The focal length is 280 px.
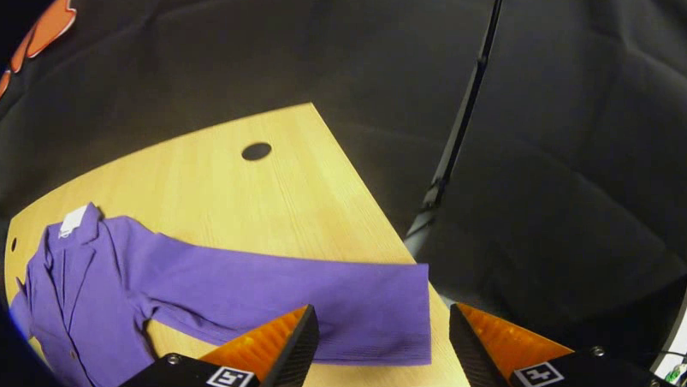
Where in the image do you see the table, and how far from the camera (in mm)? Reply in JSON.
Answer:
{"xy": [232, 196], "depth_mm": 367}

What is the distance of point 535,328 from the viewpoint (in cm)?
66.4

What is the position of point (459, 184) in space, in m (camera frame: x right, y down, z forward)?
(0.337, -0.030, 0.752)

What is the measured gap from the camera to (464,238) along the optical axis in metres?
0.829

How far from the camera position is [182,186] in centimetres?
38.6

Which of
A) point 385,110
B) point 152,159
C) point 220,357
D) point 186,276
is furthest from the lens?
point 385,110

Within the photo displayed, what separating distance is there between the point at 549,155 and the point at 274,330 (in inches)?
24.80

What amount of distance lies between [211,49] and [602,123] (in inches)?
29.14

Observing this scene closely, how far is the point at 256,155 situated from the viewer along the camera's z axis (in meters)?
0.437

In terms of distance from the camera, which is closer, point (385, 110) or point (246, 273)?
point (246, 273)

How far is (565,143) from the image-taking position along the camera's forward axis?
0.435 meters

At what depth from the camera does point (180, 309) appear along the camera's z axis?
0.776ft

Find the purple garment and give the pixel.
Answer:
(86, 290)

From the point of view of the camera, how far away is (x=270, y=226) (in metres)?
0.326

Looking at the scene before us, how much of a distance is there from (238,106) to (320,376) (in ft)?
1.719

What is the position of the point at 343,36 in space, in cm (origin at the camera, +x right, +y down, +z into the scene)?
(-1.0, -31.7, 41.9)

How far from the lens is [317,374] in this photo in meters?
0.192

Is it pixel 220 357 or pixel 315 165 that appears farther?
pixel 315 165

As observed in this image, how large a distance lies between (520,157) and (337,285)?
0.547 meters
